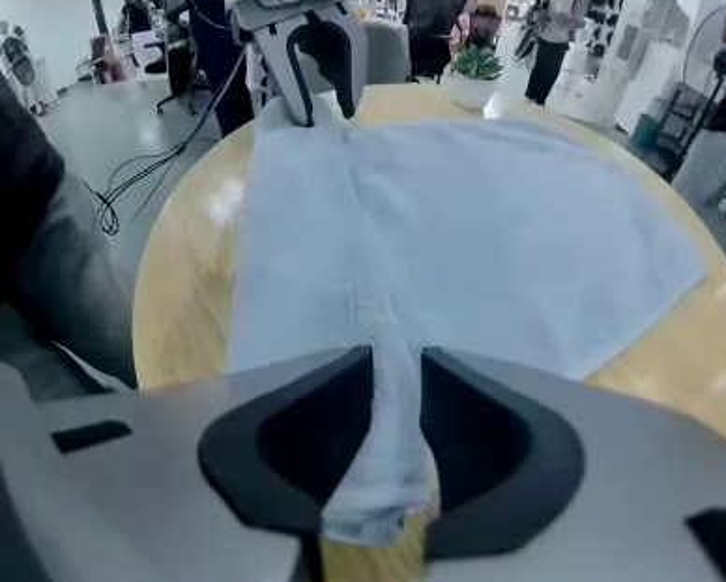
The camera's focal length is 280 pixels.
Can you tell if pixel x=648, y=120 is more than 350 centimetres away from the camera? Answer yes or no.
=> no
Is pixel x=431, y=101 nearer than 53 centimetres to the camera or not? Answer yes or no.
=> yes
I need to know: is pixel x=534, y=152 nearer the camera than pixel x=483, y=309 is? Answer yes or no.
=> no
What is the depth value of pixel x=580, y=182?
=> 22.7 centimetres
From the camera, how far is pixel x=610, y=92?
=> 193.6 centimetres
Distance between pixel x=648, y=120 and pixel x=580, y=182 please
=> 306.4 centimetres
